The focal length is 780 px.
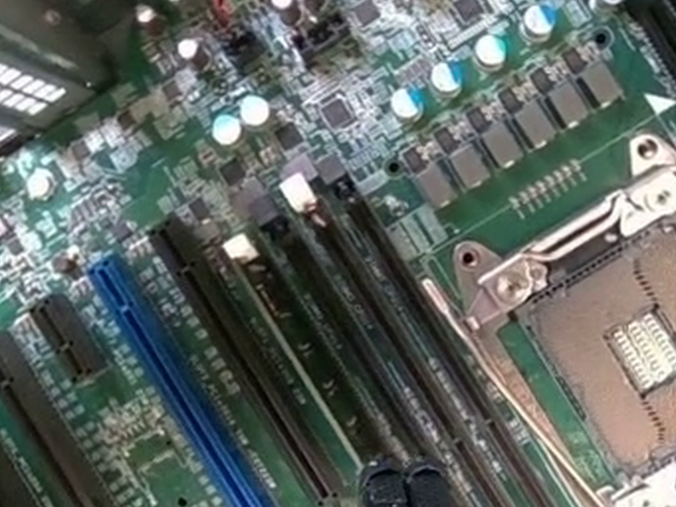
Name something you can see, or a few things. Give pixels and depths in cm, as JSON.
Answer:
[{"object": "green motherboard", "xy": [367, 163], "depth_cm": 22.0}]

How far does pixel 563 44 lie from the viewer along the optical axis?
8.46 inches

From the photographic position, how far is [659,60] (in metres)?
0.212

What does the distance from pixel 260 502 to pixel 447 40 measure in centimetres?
13.8

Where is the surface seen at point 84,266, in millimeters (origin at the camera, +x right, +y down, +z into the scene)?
(-74, 4, 227)

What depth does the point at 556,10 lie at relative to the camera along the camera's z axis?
215mm

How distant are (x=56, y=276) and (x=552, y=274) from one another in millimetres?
142

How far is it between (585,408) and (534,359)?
0.063ft

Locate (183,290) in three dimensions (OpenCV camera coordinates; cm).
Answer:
(-4.2, 1.0, 21.5)

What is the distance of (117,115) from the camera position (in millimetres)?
226

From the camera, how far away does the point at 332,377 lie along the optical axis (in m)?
0.217

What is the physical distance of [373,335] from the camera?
8.51 inches

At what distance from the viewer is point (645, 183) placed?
209 mm

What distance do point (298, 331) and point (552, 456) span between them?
78 millimetres

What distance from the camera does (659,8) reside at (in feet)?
0.682
